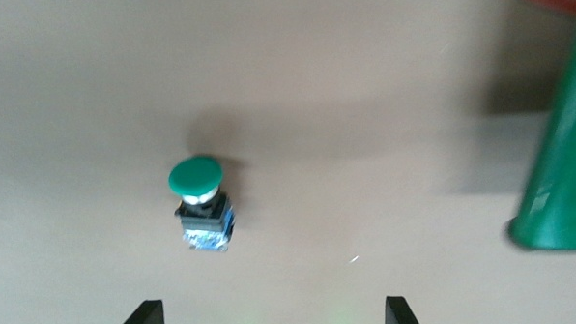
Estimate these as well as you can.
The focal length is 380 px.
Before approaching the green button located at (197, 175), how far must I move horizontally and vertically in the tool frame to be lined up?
left 6.4 cm, then up 4.5 cm
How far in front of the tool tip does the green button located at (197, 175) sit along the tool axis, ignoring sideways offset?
10.8 cm
